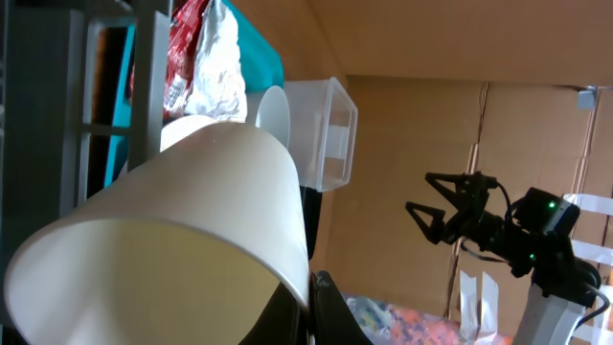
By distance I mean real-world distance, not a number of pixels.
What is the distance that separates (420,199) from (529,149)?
0.37 m

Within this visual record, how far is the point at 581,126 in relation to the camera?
3.101ft

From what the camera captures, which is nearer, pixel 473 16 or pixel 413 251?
pixel 473 16

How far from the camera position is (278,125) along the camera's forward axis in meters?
0.46

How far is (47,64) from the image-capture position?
149 mm

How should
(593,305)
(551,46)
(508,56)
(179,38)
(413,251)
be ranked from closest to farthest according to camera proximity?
1. (179,38)
2. (593,305)
3. (551,46)
4. (508,56)
5. (413,251)

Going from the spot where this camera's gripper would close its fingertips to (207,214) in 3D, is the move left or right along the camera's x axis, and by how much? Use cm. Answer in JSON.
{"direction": "left", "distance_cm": 2.1}

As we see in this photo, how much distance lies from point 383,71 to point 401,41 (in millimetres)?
229

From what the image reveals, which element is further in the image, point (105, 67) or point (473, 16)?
point (473, 16)

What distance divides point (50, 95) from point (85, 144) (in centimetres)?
2.9

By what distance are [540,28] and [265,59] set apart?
1.854 feet

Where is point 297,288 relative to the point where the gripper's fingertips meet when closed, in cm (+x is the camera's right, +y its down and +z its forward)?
(-0.1, -0.7, -2.4)

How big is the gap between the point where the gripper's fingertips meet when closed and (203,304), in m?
0.05

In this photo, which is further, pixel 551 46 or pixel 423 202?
pixel 423 202

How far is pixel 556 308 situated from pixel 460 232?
0.17 meters

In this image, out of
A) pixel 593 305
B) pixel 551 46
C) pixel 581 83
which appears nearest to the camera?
pixel 593 305

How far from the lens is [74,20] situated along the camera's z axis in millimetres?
143

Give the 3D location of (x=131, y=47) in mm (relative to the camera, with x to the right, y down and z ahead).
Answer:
(-128, -91, 225)

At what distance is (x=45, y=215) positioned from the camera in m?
0.15

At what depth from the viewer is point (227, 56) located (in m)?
0.32

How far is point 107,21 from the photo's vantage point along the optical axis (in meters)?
0.14

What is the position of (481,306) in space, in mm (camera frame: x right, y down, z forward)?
(589, 451, 1044)

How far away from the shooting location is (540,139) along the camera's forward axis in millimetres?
980

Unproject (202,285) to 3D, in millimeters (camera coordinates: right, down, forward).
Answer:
(-43, 46, 127)

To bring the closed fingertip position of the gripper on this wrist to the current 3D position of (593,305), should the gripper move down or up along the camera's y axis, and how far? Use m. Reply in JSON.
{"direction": "down", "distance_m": 0.164}

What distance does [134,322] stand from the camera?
0.11 m

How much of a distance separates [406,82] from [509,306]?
0.82m
